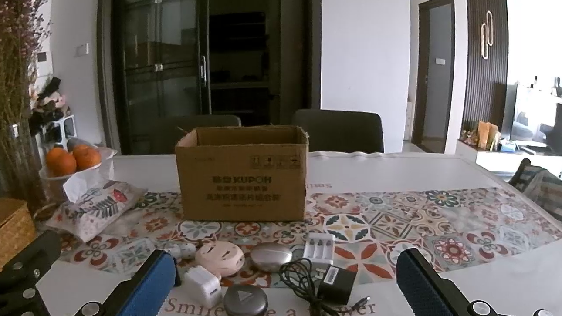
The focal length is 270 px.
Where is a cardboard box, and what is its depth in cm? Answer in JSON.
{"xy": [235, 174], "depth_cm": 44.5}
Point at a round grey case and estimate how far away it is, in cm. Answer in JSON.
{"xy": [245, 304], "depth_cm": 28.6}
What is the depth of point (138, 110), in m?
1.725
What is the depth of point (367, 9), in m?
1.378
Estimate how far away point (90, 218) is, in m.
0.403
